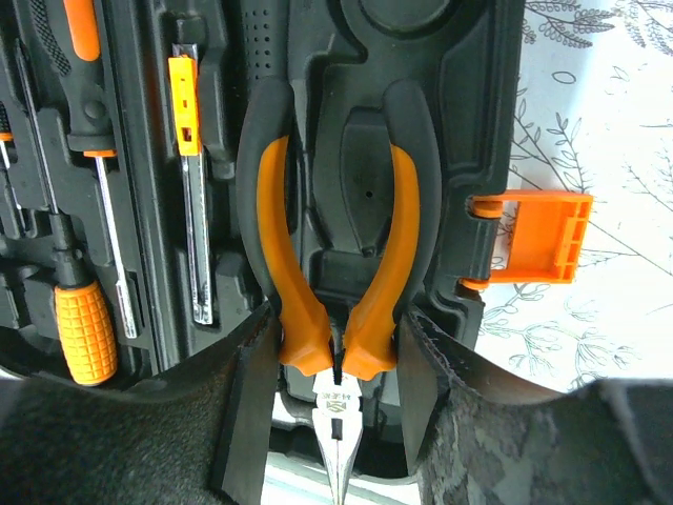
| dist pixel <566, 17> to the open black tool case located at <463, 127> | 5 centimetres |
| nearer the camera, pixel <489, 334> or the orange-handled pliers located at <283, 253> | the orange-handled pliers located at <283, 253> |
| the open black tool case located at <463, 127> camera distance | 14 centimetres |
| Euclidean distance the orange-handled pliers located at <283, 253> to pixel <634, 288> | 14 centimetres |
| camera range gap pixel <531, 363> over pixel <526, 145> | 3 centimetres |
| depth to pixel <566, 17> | 14 centimetres |
